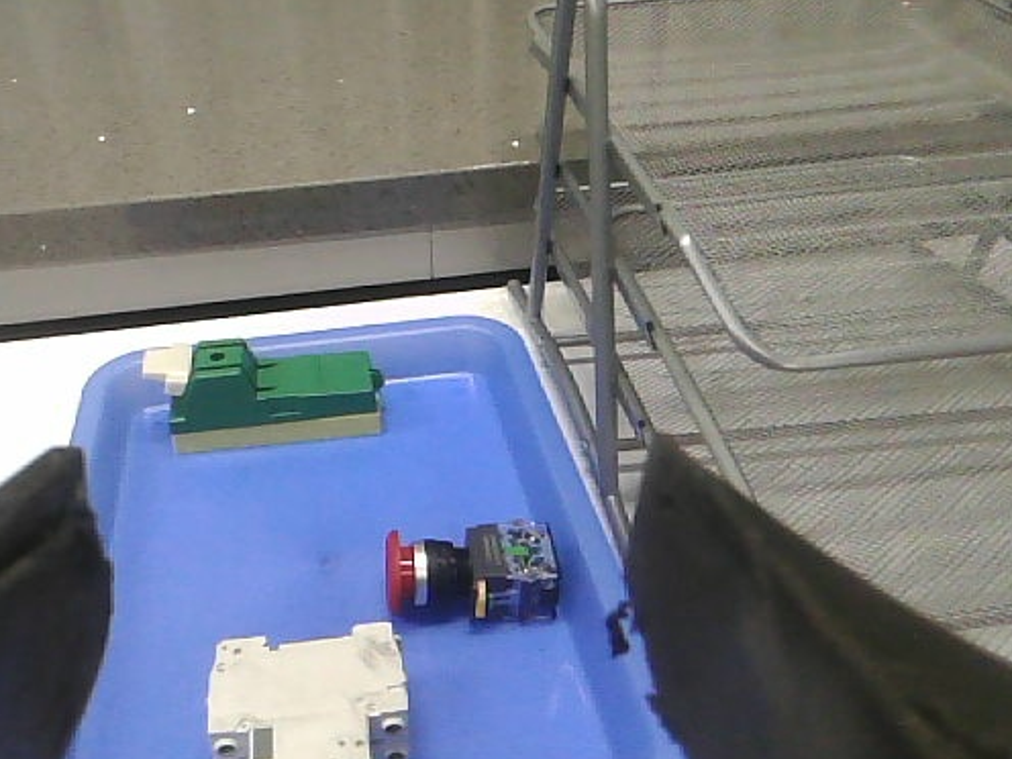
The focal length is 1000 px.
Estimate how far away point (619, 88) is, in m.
0.58
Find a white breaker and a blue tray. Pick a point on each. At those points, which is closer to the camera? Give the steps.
White breaker: at (305, 715), depth ≈ 37.8 cm
Blue tray: at (249, 541), depth ≈ 50.3 cm
Comparison: 37.8 < 50.3
Answer: white breaker
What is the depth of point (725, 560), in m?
0.09
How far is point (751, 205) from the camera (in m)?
0.46
